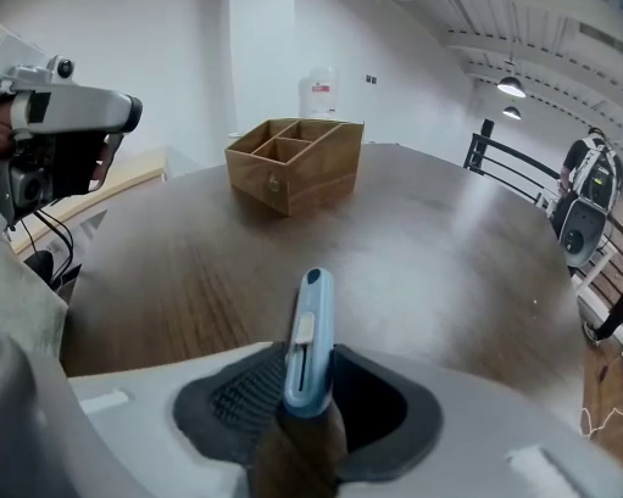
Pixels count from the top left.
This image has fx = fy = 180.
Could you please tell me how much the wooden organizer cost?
Sorry, the photo can't show that.

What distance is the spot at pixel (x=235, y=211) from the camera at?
Approximately 22.5 centimetres.

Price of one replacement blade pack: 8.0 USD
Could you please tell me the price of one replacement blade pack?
One replacement blade pack costs 8.0 USD.

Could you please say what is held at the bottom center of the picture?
A light blue utility knife.

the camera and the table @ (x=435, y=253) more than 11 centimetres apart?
Yes

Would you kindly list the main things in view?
Box cutter, wooden organizer, table, gripper, hanging lamps, railing, person.

